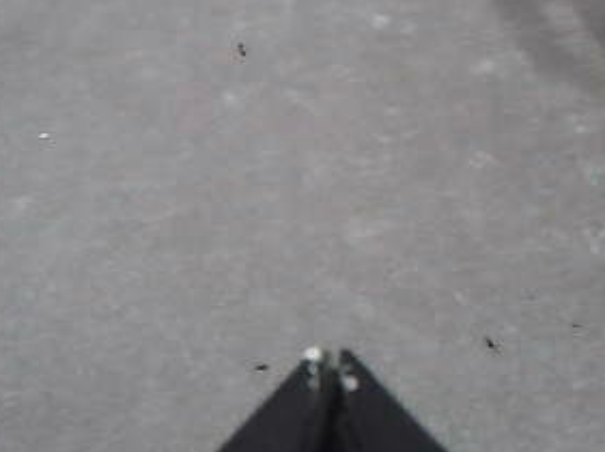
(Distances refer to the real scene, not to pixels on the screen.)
Straight-line distance, the spot at pixel (457,255) to the spot at pixel (496,54)? 0.166m
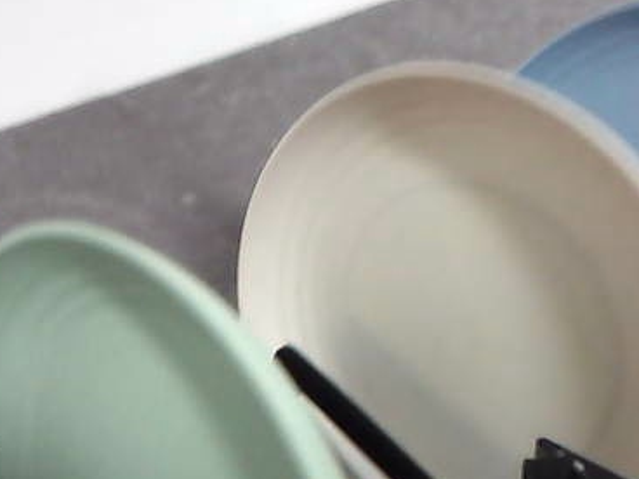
Straight-line distance, the spot at pixel (494,196) to the spot at pixel (235,127)? 0.349m
